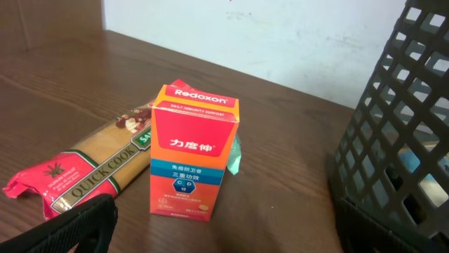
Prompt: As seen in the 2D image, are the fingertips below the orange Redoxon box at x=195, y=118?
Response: Yes.

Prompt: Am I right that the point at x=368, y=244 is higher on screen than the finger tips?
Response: No.

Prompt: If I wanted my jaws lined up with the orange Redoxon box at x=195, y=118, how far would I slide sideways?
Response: 2.3 centimeters left.

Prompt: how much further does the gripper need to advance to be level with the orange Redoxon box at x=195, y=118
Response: 9.1 centimeters.

